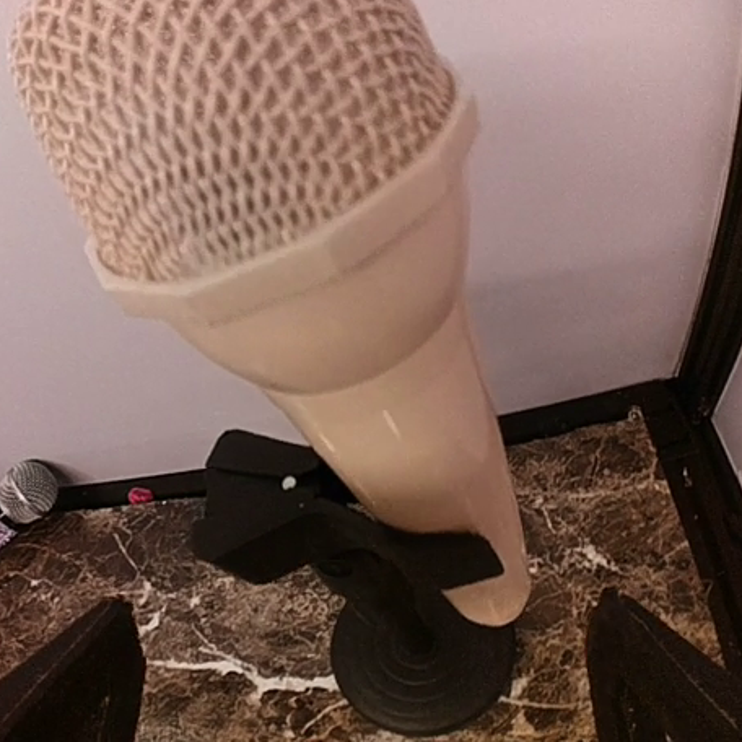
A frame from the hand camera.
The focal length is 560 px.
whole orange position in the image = Not in the image.
black stand pixel = (422, 661)
